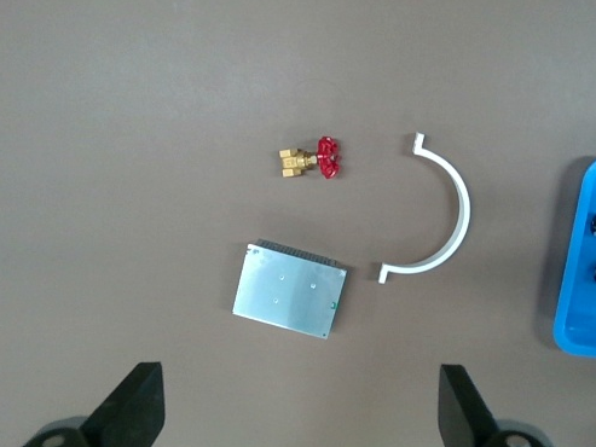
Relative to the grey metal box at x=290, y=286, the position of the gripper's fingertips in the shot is lower.
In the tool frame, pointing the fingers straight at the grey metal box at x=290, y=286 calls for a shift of 0.041 m to the left and 0.072 m down.
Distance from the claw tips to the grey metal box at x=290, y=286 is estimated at 0.444 m.
